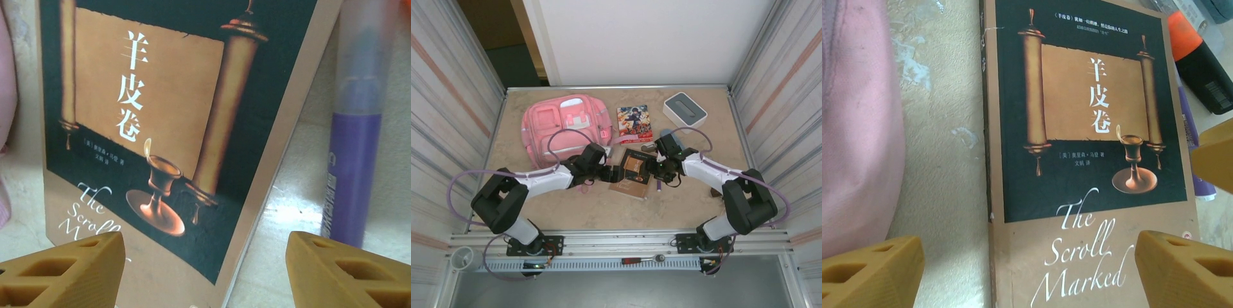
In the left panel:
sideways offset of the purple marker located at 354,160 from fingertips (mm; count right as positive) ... 53
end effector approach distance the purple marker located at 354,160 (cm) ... 1.1
